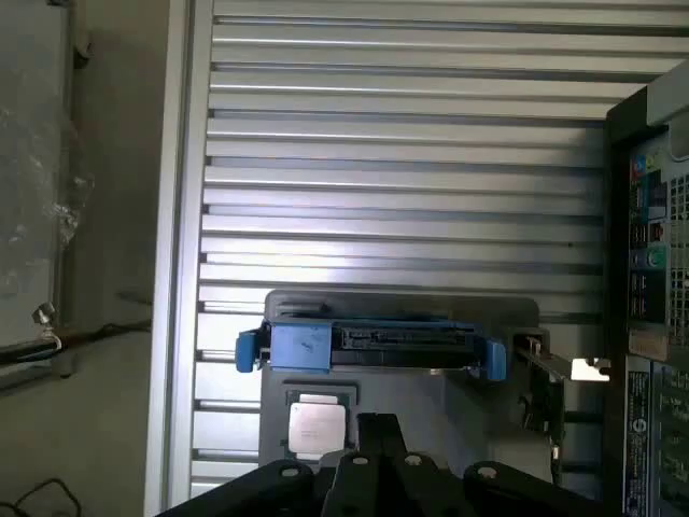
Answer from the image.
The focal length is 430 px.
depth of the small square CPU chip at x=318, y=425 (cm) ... 31.4
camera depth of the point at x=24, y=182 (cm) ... 104.5
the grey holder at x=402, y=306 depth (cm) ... 33.3
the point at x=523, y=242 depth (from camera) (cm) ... 33.8
